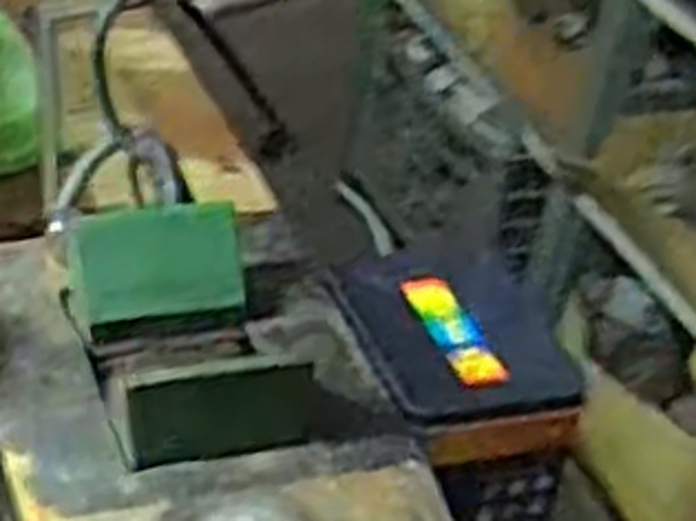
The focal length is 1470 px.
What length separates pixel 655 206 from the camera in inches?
74.39

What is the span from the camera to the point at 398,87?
90.71 inches

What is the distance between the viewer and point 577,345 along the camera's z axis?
6.681 feet

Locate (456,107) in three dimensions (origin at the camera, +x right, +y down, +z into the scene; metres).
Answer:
(0.156, -0.225, 2.231)

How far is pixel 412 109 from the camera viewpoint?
227.1cm

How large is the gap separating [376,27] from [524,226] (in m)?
0.47

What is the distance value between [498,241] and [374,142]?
340mm

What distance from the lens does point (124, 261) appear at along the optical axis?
0.72 meters

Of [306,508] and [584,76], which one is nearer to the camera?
[306,508]

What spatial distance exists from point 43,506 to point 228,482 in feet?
0.28

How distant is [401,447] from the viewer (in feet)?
2.15

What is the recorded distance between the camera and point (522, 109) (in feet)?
6.83

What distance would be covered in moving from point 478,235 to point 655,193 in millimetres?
318

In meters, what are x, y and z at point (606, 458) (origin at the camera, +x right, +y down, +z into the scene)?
(0.335, 0.260, 1.974)

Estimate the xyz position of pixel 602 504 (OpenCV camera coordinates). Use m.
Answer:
(0.340, 0.331, 2.034)

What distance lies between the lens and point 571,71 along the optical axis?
1995 mm

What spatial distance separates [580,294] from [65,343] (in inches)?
55.72

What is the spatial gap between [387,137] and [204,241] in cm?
162.1

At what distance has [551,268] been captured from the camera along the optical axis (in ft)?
6.81
